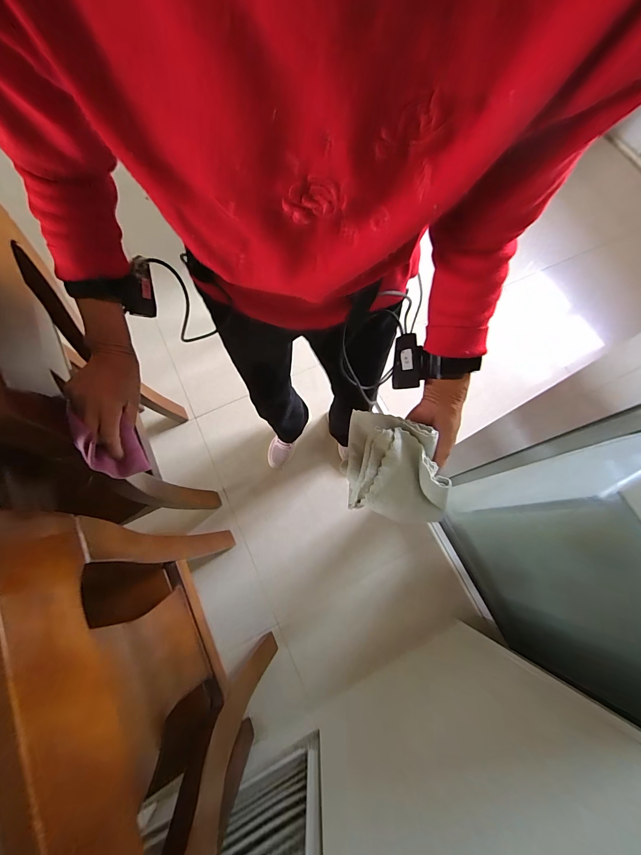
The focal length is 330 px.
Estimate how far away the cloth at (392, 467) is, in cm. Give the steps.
Opposite edges: (399, 417), (399, 523)
True size ≈ 13.9 cm
Size in the image = 523 - 417 = 106 px
Distance from the camera = focal length · true size / size in the image = 330 · 13.9 / 106 = 43.3 cm
